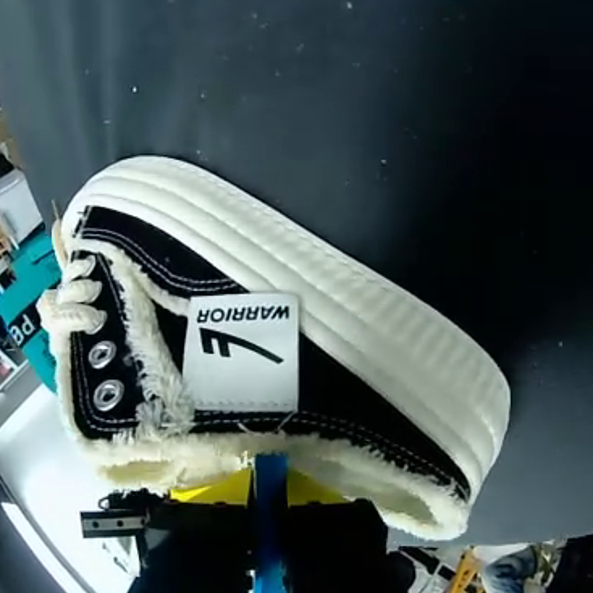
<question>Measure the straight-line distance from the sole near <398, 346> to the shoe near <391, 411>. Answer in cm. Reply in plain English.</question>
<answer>Measured point to point, the sole near <398, 346> and the shoe near <391, 411> are 1.8 cm apart.</answer>
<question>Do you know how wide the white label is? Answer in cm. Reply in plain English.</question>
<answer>The physical width of the white label comes out to 3.3 cm.</answer>
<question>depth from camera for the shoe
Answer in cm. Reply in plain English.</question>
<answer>The camera's distance to the shoe comes out to 8.3 cm.</answer>
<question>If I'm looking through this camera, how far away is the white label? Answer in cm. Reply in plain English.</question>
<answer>The white label sits 9.3 cm from the camera.</answer>
